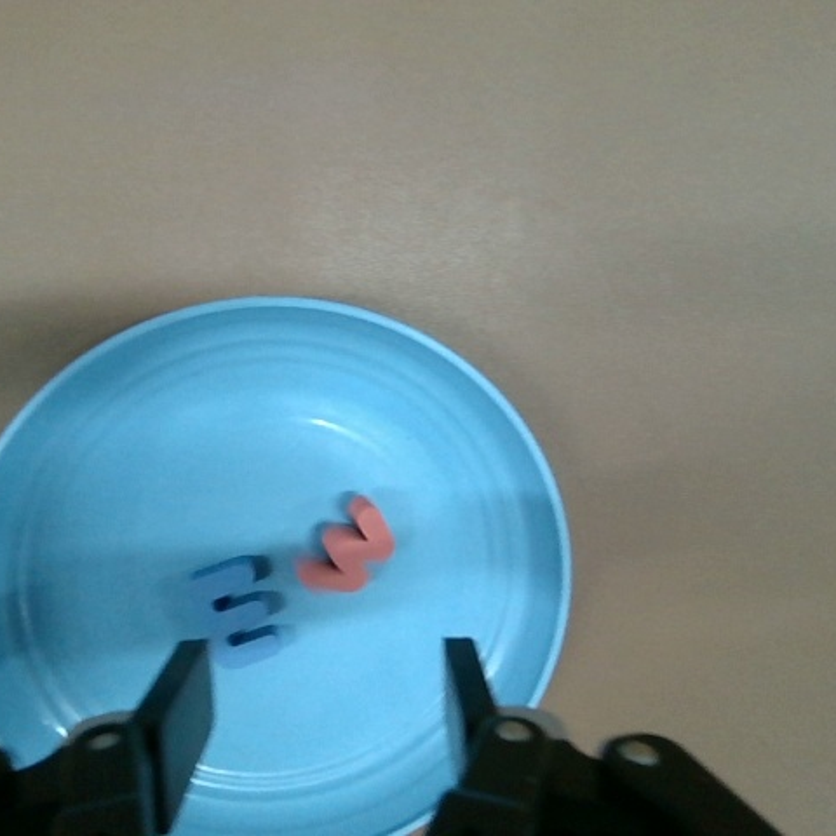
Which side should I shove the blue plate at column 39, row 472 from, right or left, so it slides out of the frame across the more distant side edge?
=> left
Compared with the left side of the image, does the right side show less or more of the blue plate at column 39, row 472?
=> less
